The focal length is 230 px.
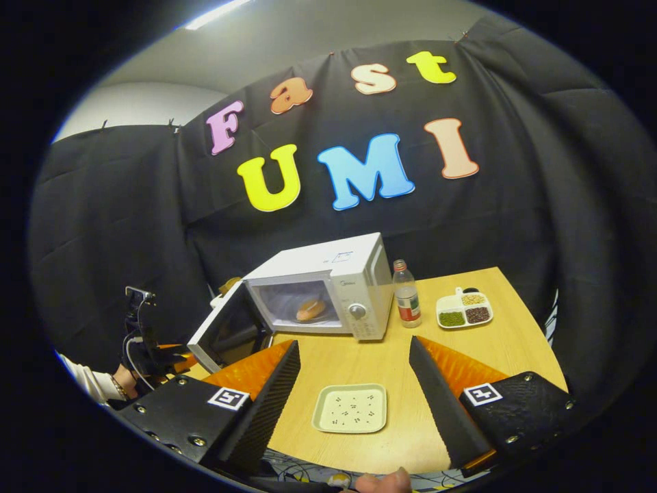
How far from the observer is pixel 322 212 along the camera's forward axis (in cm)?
88.0

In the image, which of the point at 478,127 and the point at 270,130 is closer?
the point at 478,127

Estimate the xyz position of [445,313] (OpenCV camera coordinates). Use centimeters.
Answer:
(31.6, 21.1, 51.0)

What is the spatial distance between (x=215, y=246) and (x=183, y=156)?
0.683 m

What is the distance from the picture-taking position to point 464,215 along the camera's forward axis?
0.684 metres

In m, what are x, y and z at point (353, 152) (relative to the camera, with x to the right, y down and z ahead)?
(0.089, -0.416, 0.775)

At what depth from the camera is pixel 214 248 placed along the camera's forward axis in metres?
1.121

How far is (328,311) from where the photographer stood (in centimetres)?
67.6

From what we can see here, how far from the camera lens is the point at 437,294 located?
0.634m

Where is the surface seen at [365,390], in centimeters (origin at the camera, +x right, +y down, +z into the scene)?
(7.1, 35.6, 37.3)

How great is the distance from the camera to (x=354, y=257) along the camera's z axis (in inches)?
21.35

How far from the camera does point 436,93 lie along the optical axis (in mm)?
595

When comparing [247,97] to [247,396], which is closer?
[247,396]

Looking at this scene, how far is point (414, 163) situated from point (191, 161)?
1.202 meters

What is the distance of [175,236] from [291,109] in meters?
1.047

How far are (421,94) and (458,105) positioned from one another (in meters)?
0.159

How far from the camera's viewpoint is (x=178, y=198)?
1.081 m

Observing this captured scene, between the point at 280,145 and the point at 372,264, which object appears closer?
the point at 372,264

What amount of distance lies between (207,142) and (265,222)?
26.73 inches

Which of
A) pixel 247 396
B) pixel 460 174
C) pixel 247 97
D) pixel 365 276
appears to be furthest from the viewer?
pixel 247 97

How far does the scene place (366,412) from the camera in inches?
12.12

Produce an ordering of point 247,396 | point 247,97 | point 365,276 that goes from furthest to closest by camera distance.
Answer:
point 247,97
point 365,276
point 247,396

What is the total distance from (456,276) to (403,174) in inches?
18.49
